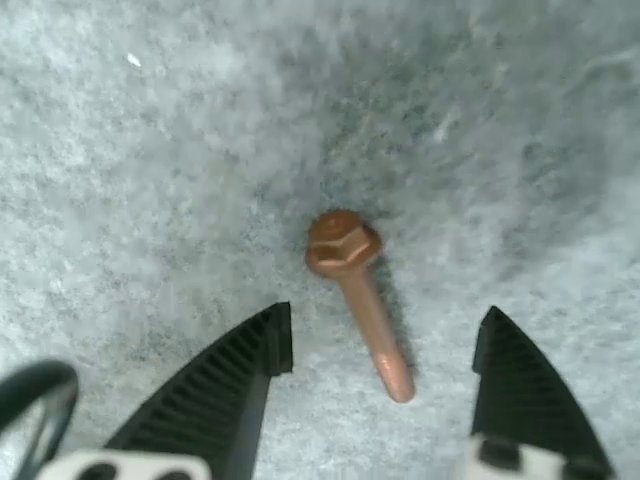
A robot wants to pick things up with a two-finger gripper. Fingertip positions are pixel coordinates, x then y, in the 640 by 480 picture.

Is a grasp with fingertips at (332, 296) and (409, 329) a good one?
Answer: No

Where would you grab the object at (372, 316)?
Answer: [[324, 332], [426, 300]]

